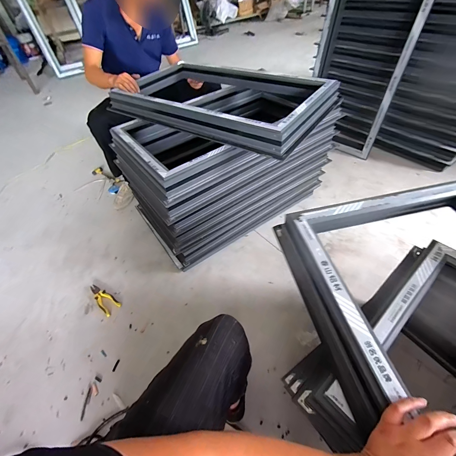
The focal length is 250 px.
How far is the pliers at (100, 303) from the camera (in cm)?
112.6
